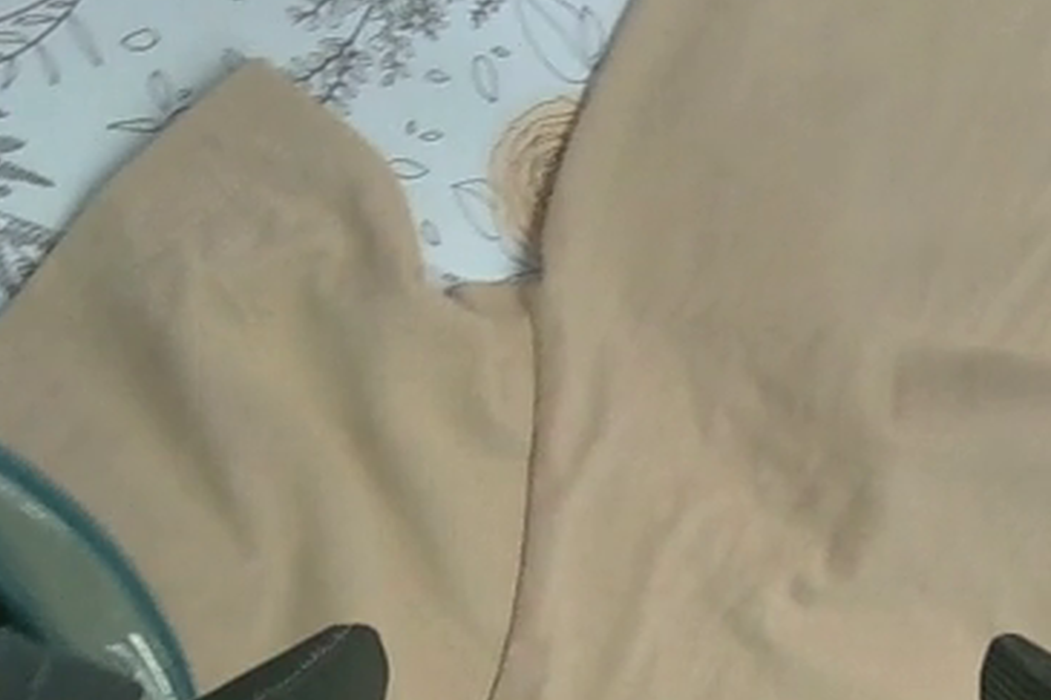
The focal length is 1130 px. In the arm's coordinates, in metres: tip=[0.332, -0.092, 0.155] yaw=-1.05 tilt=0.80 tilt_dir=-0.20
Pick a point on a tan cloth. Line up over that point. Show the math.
Tan cloth: pixel (292, 427)
Where the gripper would land: (340, 442)
Error right in the picture ≈ -0.010 m
Error up in the picture ≈ 0.005 m
Picture right, in the arm's axes = (cos(yaw), sin(yaw)) = (cos(-1.05), sin(-1.05)) = (0.498, -0.867)
Picture up, in the arm's axes = (-sin(yaw), cos(yaw)) = (0.867, 0.498)
Move = error right × picture right + error up × picture up = -0.010 × (0.498, -0.867) + 0.005 × (0.867, 0.498) = (-0.001, 0.011) m
Target = tip + move = (0.332, -0.092) + (-0.001, 0.011) = (0.331, -0.081) m
Length of the move = √((-0.001)² + 0.011²) = 0.011 m
Lined up before the move (within 0.02 m)? 0.011 < 0.02, so yes
